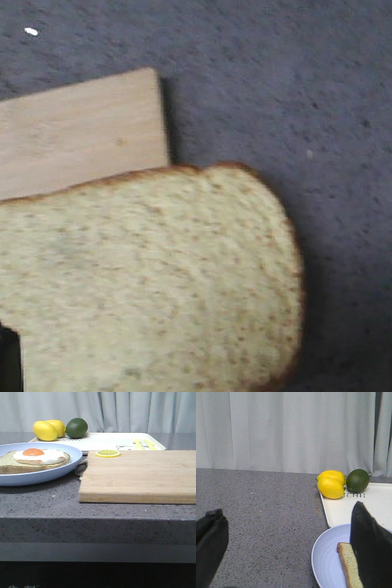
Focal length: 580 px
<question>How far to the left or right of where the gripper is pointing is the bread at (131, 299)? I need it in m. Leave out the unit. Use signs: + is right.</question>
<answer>-0.031</answer>
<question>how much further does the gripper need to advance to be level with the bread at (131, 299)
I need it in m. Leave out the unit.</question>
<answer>0.123</answer>
